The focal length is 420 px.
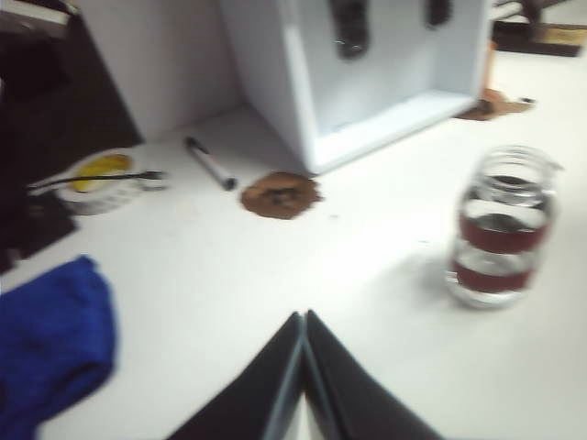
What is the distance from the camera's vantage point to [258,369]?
0.071m

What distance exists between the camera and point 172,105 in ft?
2.143

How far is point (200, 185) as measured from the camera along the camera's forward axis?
55.0cm

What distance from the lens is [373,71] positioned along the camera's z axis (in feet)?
1.661

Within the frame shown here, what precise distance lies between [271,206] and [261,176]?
0.214ft

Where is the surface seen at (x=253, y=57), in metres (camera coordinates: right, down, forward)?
(-0.061, -0.209, 0.531)

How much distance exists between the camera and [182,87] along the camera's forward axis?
641 mm

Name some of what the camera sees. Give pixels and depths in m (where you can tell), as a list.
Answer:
- blue cloth (51, 339): 0.374 m
- water bottle (502, 228)
- water dispenser (367, 102)

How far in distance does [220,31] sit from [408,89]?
0.943ft

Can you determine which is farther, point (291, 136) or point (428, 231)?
point (291, 136)

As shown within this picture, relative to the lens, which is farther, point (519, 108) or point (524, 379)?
point (519, 108)

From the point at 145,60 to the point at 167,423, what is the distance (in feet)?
1.592

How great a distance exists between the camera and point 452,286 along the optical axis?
0.360 meters

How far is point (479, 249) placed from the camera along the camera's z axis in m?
0.302

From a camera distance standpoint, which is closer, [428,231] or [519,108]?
[428,231]

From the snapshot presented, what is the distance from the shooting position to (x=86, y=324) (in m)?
0.378

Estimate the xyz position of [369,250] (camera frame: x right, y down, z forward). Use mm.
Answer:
(67, 29, 415)

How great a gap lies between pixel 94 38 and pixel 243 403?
2.051 ft
